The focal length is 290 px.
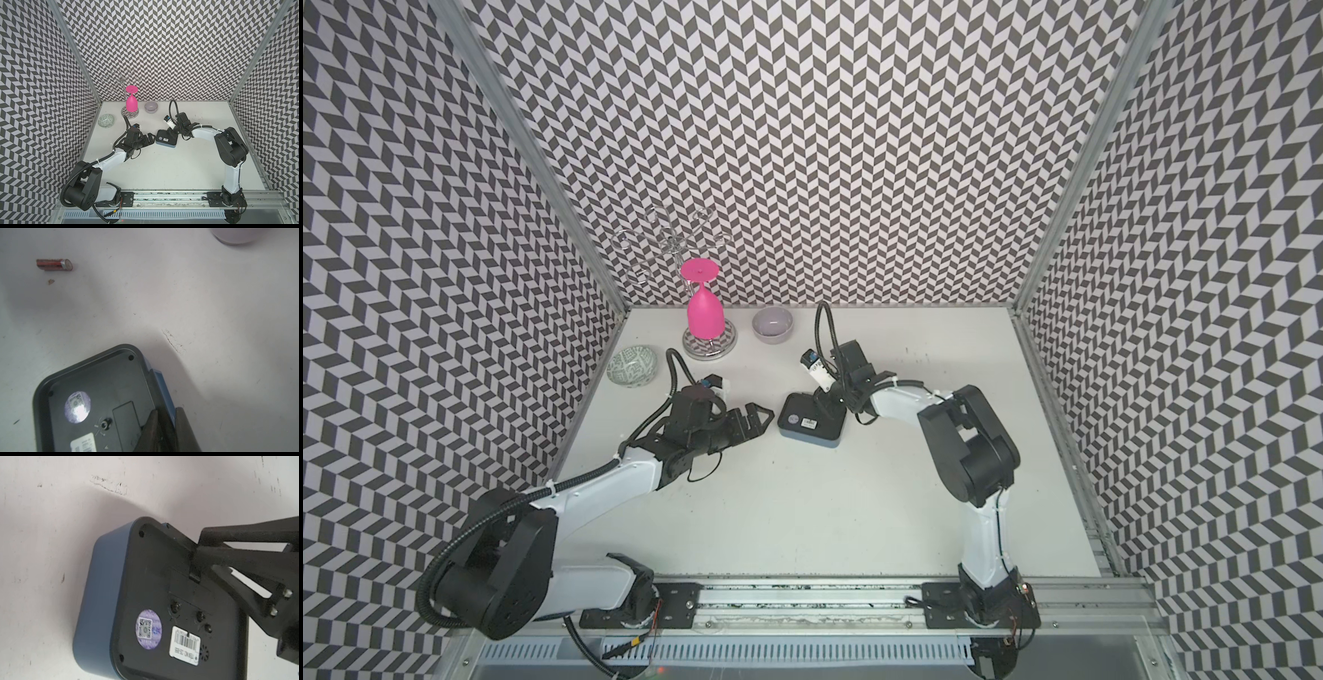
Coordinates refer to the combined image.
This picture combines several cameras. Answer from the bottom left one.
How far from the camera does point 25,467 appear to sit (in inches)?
7.10

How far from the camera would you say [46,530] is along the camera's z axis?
18.7cm

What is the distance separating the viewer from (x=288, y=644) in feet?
0.698

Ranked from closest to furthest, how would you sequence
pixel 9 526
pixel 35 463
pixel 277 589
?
pixel 9 526 → pixel 35 463 → pixel 277 589

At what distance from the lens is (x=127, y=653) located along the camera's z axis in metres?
0.184

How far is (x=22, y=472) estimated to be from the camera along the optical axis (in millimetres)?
179

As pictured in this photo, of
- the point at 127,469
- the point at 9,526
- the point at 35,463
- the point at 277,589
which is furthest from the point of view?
the point at 127,469

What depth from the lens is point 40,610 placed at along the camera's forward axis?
177mm

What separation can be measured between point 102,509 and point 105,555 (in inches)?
1.88

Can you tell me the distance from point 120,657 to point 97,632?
0.019 m

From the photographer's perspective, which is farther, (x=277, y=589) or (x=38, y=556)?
(x=277, y=589)

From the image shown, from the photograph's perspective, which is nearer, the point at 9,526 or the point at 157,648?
the point at 9,526

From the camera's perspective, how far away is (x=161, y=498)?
0.295 metres

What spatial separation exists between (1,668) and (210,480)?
12.53 inches

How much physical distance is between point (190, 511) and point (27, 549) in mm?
207

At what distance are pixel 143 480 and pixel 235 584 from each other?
123 millimetres

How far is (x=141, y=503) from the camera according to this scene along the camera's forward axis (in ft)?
0.889

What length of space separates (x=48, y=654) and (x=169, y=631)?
8.6 centimetres

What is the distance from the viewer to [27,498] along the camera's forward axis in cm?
17.9

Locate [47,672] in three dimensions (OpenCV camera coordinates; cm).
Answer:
(-6.6, 6.3, 17.6)

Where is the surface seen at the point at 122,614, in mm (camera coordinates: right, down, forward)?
(-18, 27, 178)

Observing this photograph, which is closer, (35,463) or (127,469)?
(35,463)

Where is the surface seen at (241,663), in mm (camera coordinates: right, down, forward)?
(72, 75, 270)
